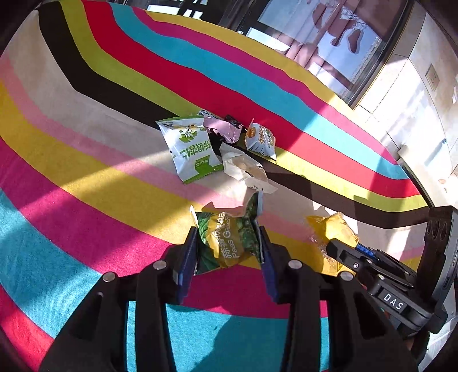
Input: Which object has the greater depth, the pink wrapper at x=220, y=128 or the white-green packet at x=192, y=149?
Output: pink wrapper
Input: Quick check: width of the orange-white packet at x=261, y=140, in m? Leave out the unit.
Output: 0.048
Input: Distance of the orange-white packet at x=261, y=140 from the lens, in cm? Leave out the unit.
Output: 24.4
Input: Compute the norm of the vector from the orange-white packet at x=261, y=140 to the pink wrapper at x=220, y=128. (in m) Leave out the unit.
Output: 0.068
